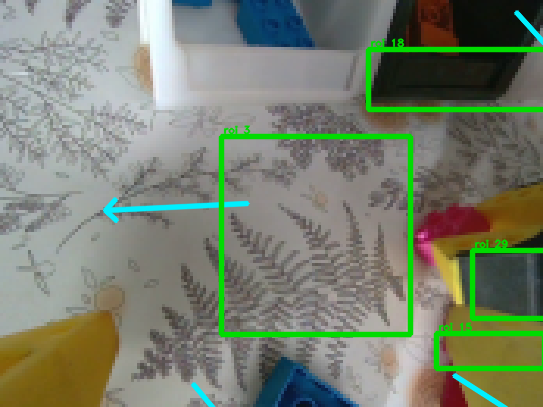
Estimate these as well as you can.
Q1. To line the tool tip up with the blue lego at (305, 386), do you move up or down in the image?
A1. down

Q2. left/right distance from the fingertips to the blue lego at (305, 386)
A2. right: 0.013 metres

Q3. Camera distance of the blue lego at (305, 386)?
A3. 0.155 metres

